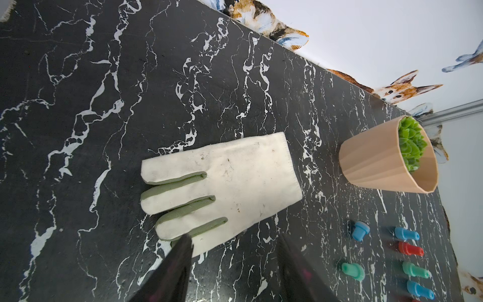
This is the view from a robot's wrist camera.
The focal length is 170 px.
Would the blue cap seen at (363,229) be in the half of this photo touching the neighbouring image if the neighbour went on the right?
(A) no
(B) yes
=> B
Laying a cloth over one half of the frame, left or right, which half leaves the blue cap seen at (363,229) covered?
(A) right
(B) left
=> A
